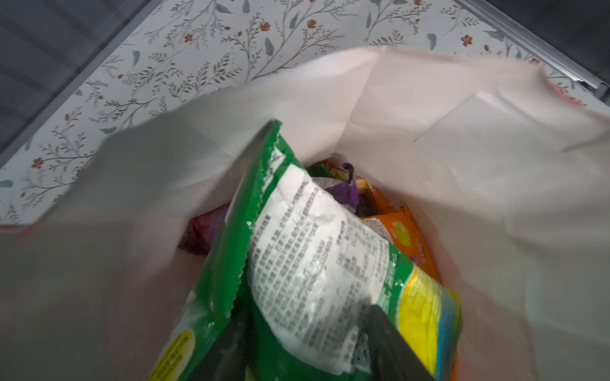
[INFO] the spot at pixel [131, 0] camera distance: 386 millimetres
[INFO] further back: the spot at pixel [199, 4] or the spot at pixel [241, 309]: the spot at pixel [199, 4]
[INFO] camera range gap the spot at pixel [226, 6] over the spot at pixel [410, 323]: 272 millimetres
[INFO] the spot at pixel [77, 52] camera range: 376 millimetres
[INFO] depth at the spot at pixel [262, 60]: 351 millimetres
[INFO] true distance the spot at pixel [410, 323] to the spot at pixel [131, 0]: 567 millimetres
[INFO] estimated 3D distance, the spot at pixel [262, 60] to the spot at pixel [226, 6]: 112 millimetres
